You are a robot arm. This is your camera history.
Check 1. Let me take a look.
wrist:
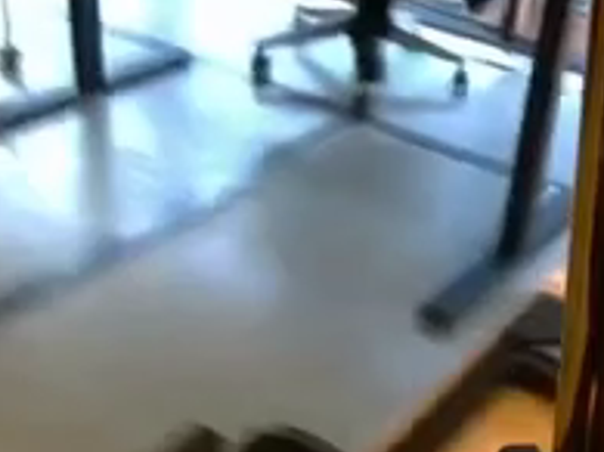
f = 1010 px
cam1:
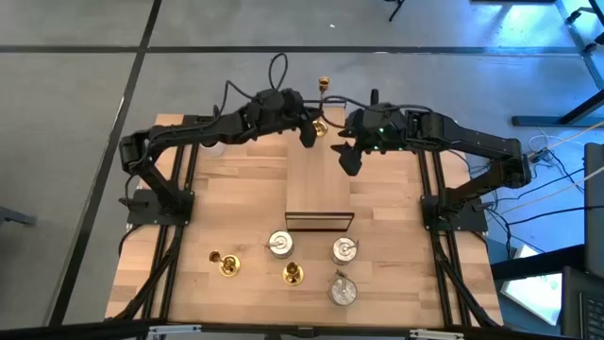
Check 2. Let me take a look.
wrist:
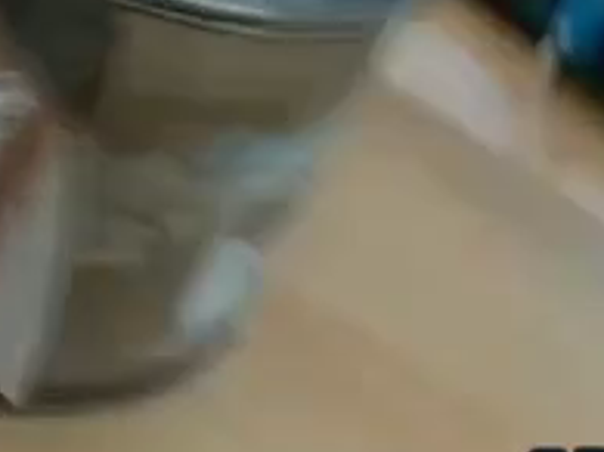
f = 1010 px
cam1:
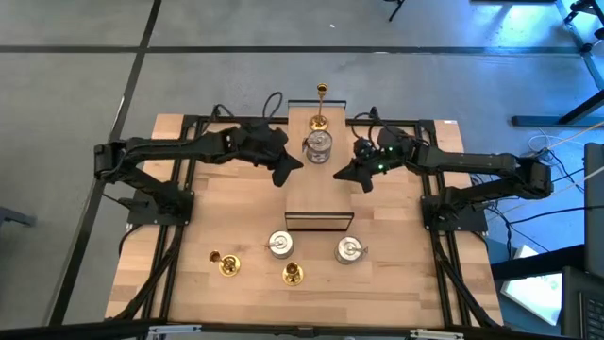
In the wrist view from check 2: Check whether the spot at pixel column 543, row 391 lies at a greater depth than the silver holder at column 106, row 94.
Yes.
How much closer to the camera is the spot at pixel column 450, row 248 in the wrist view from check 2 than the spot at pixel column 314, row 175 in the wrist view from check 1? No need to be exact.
8 feet.
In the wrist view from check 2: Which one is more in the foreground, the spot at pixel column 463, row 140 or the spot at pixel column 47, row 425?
The spot at pixel column 47, row 425.
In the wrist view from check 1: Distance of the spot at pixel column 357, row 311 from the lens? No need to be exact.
Roughly 7 feet.
